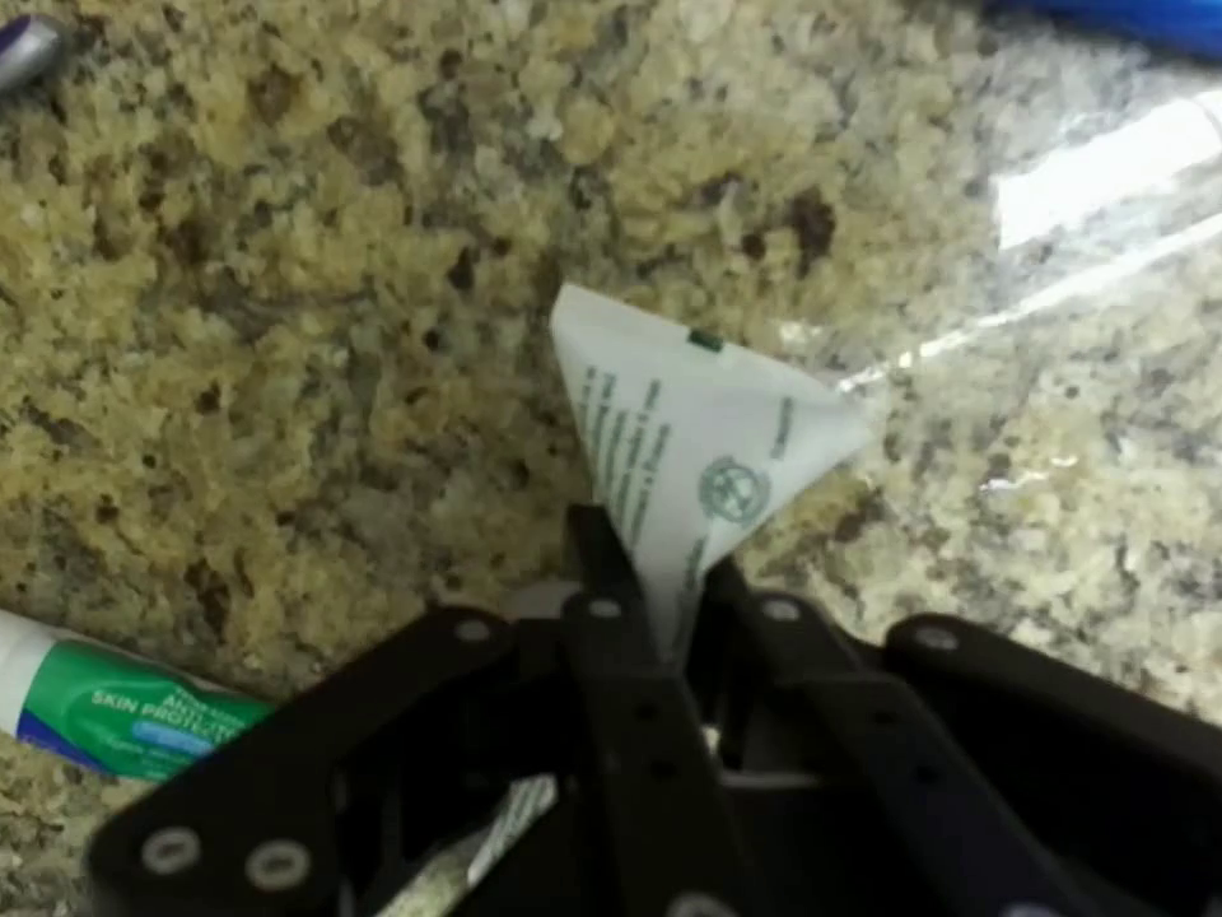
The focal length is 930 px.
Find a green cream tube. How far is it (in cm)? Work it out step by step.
Location: (97, 704)
Edges: (67, 758), (109, 646)
Size in the image = √((109 − 67)² + (758 − 646)²) = 120 px
Real size ≈ 2.5 cm
Distance = focal length × real size ÷ size in the image = 930 × 2.5 ÷ 120 = 19.4 cm
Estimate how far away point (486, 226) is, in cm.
18.3
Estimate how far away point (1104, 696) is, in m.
0.109
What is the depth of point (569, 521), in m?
0.167
